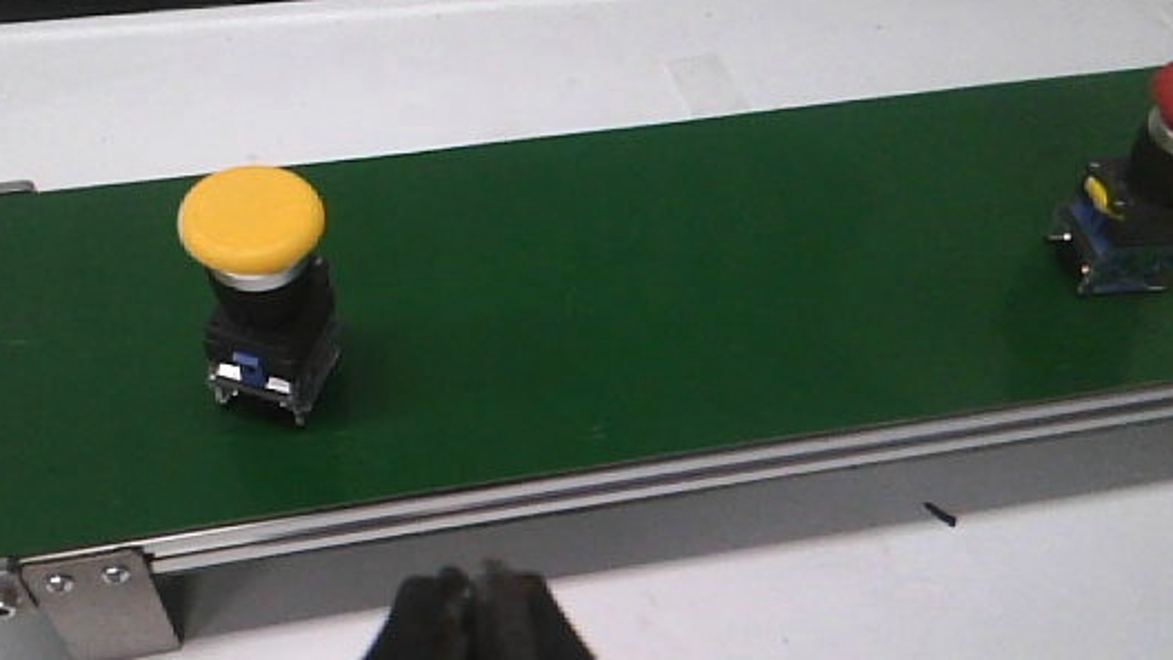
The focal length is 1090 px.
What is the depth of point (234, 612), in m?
0.37
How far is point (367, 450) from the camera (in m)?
0.33
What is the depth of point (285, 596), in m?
0.38
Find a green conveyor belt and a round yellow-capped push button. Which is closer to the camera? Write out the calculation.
Green conveyor belt: pixel (569, 303), depth ~ 36.9 cm
Round yellow-capped push button: pixel (249, 218), depth ~ 28.3 cm
Depths: 28.3 < 36.9
Answer: round yellow-capped push button
